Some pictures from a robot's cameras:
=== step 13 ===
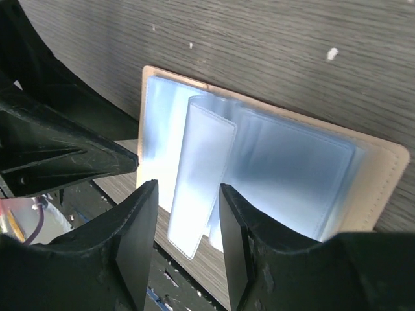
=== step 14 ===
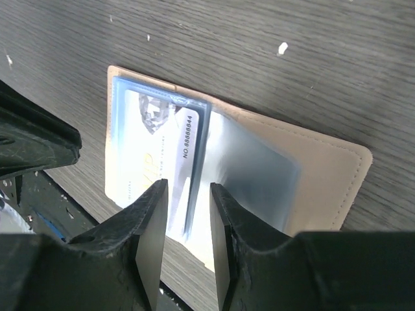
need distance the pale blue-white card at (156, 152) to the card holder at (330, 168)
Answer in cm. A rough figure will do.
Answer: 10 centimeters.
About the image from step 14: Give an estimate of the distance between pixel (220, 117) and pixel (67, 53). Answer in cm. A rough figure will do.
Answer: 15 centimeters.
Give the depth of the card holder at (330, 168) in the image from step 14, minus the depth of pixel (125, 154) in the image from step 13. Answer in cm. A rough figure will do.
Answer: -5 centimeters.
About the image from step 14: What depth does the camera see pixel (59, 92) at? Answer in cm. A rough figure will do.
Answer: 23 centimeters.
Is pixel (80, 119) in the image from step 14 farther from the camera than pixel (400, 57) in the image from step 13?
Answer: Yes.
